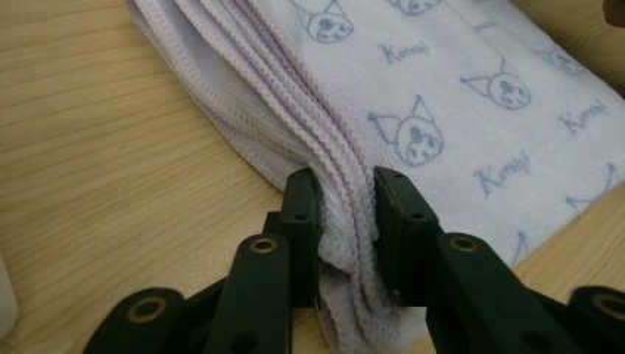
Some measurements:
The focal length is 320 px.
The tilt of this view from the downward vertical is 31°.
